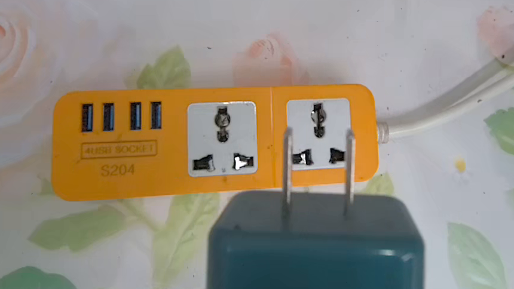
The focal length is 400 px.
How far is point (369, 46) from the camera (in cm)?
25.8
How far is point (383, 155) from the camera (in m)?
0.249
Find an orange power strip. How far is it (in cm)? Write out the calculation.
Pixel: (138, 144)
Endpoints: (53, 146), (376, 137)
Span in pixels = √((376 − 53)² + (146 − 137)²) = 323 px
Physical span ≈ 15.9 cm
Depth = focal length × physical span ÷ span in pixels = 400 × 15.9 ÷ 323 = 19.7 cm
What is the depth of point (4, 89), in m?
0.219
